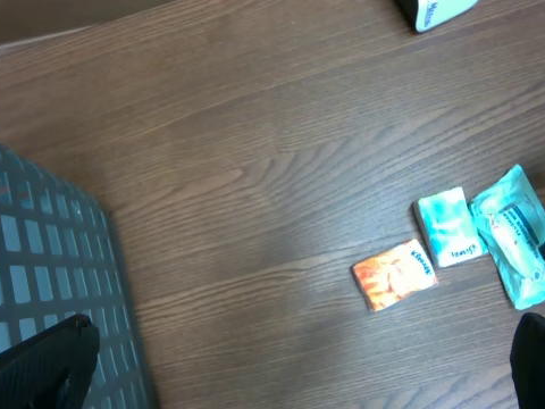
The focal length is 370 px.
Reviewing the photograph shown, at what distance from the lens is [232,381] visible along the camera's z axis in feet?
1.334

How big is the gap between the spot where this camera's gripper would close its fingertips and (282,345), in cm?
33.2

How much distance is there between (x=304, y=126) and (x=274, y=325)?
0.233 metres

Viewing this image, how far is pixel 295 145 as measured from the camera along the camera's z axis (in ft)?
1.445

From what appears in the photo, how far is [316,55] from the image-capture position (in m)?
0.456

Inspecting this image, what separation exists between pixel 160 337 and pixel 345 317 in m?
0.211

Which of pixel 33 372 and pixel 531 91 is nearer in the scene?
pixel 33 372

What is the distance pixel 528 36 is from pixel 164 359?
1.867ft

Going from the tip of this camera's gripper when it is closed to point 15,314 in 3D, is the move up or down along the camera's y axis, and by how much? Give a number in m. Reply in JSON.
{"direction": "down", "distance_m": 0.035}

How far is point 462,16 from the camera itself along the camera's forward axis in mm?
436

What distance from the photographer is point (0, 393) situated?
0.066 metres

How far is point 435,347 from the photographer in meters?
0.379

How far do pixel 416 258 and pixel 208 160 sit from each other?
26.3 cm

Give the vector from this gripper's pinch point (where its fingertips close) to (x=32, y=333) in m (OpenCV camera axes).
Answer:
(-0.161, 0.050, 0.153)

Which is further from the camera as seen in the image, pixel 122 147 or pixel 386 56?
pixel 122 147

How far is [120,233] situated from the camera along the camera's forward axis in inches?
17.95

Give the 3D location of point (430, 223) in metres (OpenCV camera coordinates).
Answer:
(0.164, 0.019, 0.373)

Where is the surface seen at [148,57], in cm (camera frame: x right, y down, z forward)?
(-16.3, -19.3, 49.2)

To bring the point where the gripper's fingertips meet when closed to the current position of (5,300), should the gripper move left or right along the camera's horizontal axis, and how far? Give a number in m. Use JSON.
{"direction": "left", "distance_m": 0.168}

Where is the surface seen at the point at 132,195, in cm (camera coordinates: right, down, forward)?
(-17.1, -1.0, 46.2)

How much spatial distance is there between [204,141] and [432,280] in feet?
0.997

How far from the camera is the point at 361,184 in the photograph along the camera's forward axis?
42.0 cm

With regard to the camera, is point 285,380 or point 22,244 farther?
point 285,380

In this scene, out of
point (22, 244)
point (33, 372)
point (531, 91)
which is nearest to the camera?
point (33, 372)

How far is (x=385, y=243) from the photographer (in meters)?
0.405

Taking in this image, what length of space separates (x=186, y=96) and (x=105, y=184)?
0.151 m

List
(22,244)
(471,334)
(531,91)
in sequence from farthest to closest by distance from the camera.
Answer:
(531,91), (471,334), (22,244)
